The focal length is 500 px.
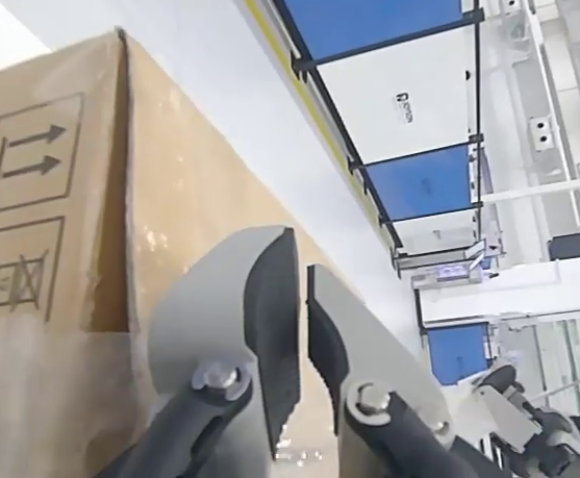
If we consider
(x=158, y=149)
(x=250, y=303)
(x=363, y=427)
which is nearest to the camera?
(x=363, y=427)

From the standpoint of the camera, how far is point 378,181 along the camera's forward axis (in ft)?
14.56

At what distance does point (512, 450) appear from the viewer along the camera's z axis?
30.9cm

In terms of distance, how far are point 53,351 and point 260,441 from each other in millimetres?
56

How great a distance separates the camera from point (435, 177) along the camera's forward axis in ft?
14.32

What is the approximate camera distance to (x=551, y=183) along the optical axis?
581.9 centimetres

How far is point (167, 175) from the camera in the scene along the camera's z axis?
0.15 meters

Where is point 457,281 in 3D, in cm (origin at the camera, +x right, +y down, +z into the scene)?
(195.4, 49.8, 573.5)

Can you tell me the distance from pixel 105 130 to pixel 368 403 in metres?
0.10

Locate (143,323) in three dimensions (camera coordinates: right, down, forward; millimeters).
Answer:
(-36, 21, 121)

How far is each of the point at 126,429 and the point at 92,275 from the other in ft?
0.12

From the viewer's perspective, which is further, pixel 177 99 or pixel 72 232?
pixel 177 99

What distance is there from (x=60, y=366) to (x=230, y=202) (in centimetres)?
9.3

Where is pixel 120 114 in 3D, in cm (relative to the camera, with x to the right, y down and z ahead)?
(-4.6, -3.4, 13.7)

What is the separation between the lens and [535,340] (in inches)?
246.67

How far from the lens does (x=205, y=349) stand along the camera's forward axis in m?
0.10

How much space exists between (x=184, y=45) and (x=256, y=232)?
1.91 m

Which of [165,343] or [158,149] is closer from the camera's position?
[165,343]

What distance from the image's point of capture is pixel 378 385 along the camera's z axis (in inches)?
3.45

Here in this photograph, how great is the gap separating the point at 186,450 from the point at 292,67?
10.353 feet

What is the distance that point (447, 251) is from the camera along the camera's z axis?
17.561 ft

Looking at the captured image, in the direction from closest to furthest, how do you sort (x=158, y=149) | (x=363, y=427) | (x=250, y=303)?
(x=363, y=427), (x=250, y=303), (x=158, y=149)

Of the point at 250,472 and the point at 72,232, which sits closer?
the point at 250,472
